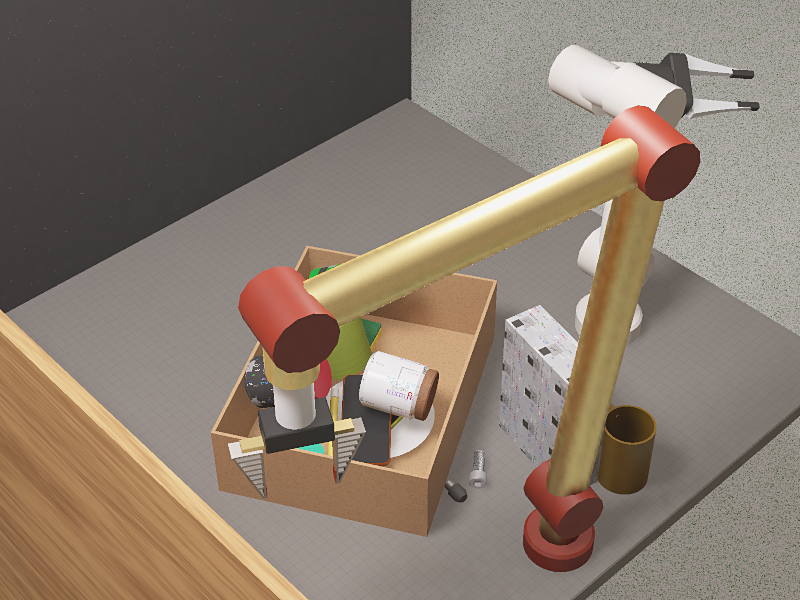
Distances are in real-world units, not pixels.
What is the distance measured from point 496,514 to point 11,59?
0.934 metres

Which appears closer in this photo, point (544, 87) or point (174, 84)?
point (174, 84)

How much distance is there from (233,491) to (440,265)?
2.281 ft

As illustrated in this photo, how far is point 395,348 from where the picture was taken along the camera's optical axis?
7.063 ft

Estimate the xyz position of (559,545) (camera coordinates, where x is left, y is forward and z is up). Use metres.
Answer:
(-0.209, 1.835, -0.321)

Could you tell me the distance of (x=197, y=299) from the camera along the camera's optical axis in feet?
7.355

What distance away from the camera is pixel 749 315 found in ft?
7.241

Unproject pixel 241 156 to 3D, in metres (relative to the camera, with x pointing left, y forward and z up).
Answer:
(0.273, 2.418, 0.248)

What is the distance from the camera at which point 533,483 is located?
1.804 m

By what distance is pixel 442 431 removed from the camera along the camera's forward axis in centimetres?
186.9

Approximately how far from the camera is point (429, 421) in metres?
2.021

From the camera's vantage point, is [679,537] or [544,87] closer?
[679,537]

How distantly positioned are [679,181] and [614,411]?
0.533m

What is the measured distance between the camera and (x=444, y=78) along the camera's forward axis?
425.4 centimetres

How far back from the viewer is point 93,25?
80.94 inches

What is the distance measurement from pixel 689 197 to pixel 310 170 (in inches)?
64.34

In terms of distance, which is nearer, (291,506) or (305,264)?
(291,506)
